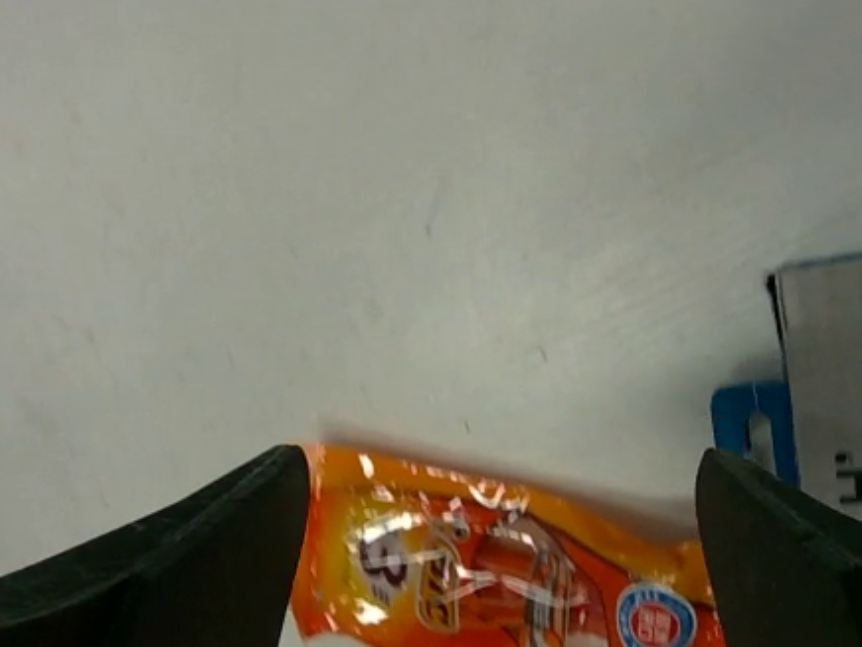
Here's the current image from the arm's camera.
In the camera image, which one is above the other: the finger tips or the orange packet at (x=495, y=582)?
The finger tips.

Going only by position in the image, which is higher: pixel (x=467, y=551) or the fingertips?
The fingertips.

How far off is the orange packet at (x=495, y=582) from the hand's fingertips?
0.119m.

